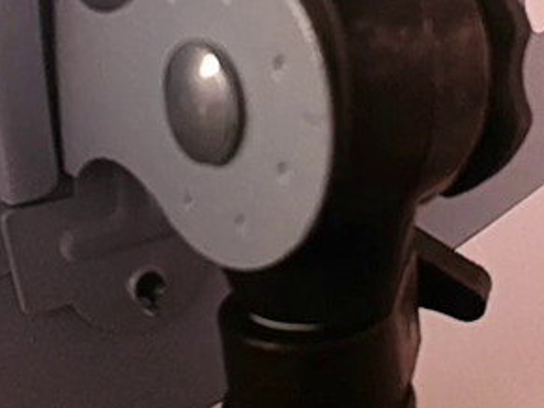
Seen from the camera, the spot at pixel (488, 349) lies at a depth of 83.3cm.
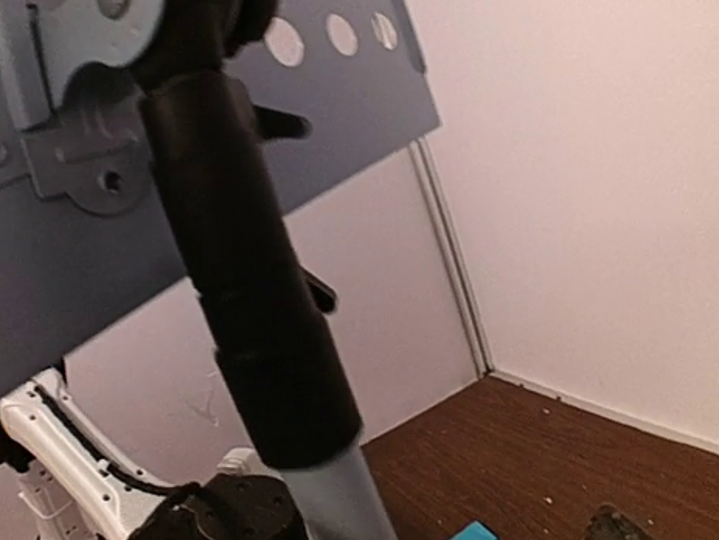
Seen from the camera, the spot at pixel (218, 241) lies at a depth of 9.3cm.
